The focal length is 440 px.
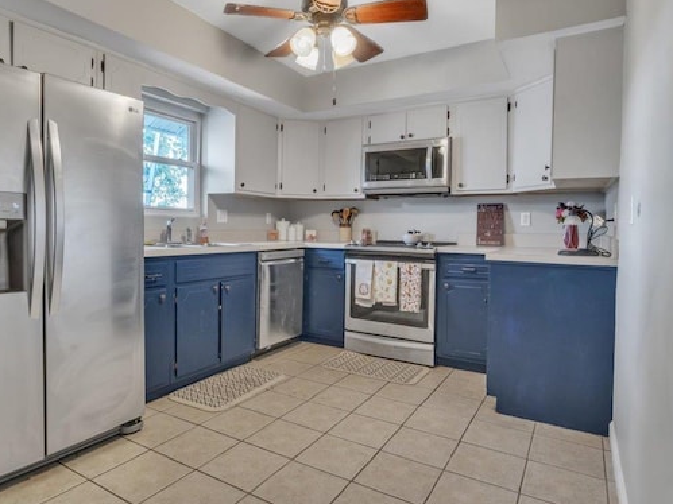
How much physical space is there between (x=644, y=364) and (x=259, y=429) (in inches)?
69.2

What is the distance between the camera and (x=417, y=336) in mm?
3547

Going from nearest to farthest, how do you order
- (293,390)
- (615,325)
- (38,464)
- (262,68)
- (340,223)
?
1. (38,464)
2. (615,325)
3. (293,390)
4. (262,68)
5. (340,223)

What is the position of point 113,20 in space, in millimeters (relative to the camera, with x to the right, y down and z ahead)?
(-1267, -1317, 2367)

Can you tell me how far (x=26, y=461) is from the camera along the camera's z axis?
70.3 inches

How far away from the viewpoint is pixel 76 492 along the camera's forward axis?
68.6 inches

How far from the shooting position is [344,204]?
4556 mm

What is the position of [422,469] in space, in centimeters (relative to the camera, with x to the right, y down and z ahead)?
(39, 99, 203)

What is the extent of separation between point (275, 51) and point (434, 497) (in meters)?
2.63

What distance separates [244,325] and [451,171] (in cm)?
216

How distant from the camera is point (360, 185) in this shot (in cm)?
419

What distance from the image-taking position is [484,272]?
3.34 meters

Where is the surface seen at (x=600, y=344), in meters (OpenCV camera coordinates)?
(1.38, 0.48, 2.41)

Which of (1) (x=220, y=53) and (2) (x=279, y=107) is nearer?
(1) (x=220, y=53)

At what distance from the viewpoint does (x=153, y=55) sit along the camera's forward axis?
8.98 feet

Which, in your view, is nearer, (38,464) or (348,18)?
(38,464)

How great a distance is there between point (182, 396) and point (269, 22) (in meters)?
2.61

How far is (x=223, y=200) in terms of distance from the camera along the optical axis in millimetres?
4000

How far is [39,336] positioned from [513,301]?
245cm

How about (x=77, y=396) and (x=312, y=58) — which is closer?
(x=77, y=396)

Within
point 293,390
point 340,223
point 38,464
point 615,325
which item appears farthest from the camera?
point 340,223

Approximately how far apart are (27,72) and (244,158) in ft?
7.05

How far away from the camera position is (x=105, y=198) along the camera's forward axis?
2043 mm
